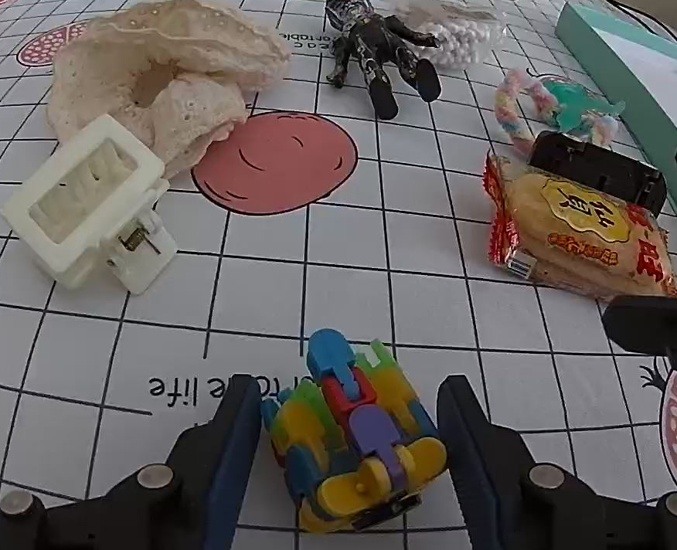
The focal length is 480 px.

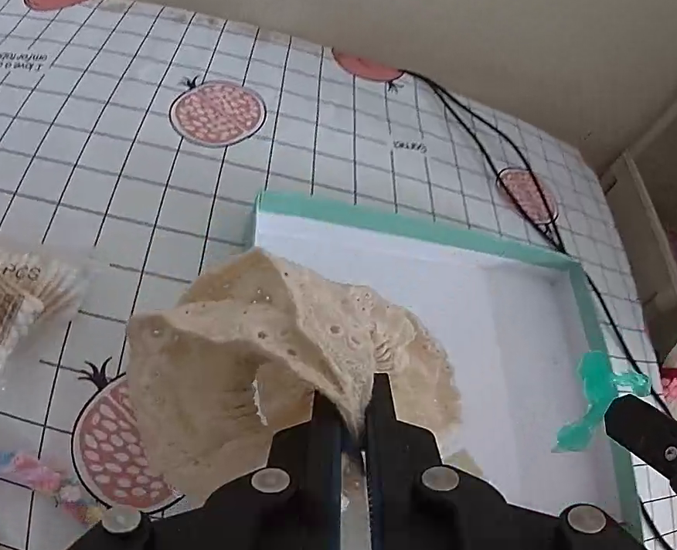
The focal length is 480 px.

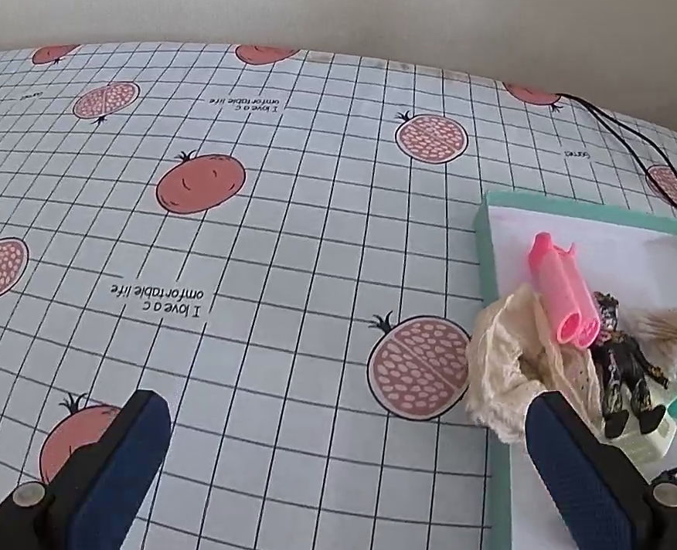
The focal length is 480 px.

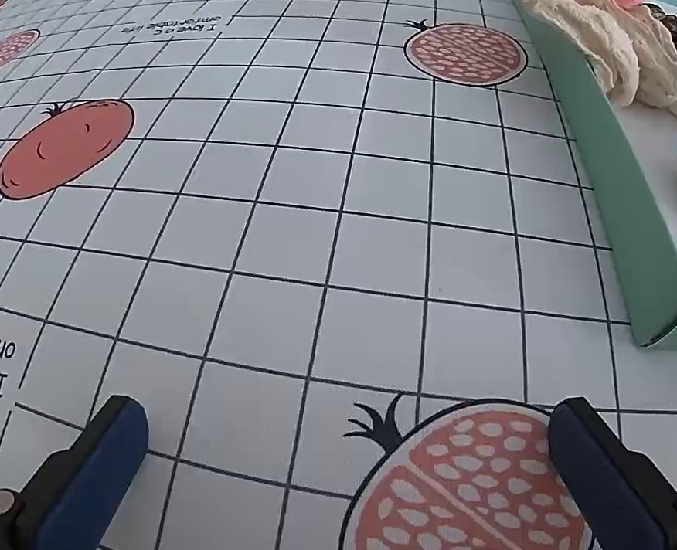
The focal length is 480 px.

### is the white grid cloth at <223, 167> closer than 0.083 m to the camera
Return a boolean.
false

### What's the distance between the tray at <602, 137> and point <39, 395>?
~0.207 m

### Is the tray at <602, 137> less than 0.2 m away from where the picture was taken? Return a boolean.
true

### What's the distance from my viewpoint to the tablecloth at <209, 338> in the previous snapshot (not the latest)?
~0.281 m

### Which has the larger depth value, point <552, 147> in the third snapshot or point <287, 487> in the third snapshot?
point <552, 147> in the third snapshot

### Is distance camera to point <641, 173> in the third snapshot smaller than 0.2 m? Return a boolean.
false

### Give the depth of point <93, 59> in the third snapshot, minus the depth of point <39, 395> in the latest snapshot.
0.352 m

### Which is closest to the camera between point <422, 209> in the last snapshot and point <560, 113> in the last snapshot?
point <422, 209> in the last snapshot

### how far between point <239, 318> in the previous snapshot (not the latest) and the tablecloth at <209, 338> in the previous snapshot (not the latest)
~0.023 m

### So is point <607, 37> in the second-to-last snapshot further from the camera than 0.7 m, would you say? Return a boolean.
false

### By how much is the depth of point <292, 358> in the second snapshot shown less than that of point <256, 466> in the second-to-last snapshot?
0.132 m

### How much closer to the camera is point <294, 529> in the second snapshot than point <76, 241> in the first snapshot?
0.058 m

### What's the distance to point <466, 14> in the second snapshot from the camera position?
~0.408 m

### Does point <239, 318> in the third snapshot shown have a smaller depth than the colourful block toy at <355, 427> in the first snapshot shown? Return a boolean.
false

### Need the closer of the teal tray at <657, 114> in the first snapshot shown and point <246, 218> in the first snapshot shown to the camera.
point <246, 218> in the first snapshot shown

